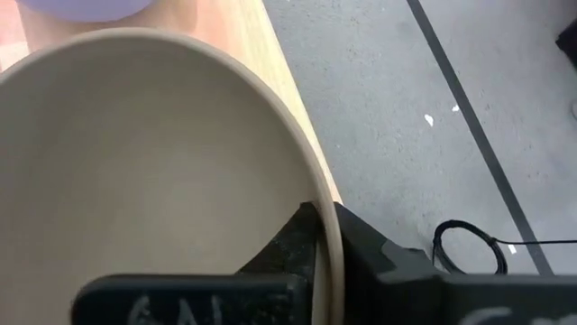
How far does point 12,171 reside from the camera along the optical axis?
119 millimetres

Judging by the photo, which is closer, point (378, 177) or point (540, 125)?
point (378, 177)

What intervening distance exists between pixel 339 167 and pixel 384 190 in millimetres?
230

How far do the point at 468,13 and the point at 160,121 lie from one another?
198.5 cm

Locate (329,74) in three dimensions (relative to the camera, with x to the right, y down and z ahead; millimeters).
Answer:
(192, -436, 1398)

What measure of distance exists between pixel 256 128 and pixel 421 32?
171.9cm

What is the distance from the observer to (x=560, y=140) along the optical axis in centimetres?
151.6

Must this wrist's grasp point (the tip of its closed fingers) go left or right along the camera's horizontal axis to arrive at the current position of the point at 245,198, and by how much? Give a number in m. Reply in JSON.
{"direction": "left", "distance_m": 0.031}

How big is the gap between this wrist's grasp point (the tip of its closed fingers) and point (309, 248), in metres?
0.04

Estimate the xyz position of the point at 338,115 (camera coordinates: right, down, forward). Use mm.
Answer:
(228, -234, 1359)

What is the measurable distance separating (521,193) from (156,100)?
177.3cm

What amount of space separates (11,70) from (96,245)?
0.268 ft

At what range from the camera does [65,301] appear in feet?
0.43

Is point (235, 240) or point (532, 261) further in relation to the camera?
point (532, 261)

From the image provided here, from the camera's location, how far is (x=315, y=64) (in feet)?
4.59

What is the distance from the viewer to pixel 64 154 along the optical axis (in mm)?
128

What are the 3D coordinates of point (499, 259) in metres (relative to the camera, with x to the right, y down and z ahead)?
(0.755, 0.339, 1.039)

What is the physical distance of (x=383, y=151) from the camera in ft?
4.44

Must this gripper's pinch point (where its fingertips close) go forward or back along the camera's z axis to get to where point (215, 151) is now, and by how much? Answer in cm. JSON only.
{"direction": "forward", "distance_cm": 2.5}

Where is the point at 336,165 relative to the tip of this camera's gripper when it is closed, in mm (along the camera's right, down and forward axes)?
(200, -18, 1195)

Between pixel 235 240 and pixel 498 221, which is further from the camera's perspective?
pixel 498 221

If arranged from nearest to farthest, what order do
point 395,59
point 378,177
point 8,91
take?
point 8,91 → point 378,177 → point 395,59

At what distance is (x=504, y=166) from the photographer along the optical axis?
1434 mm

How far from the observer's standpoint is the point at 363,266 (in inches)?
2.54

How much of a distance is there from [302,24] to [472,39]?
3.086 ft

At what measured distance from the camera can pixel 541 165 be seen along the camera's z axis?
146.7cm

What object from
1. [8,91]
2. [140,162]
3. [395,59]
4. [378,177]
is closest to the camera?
[8,91]
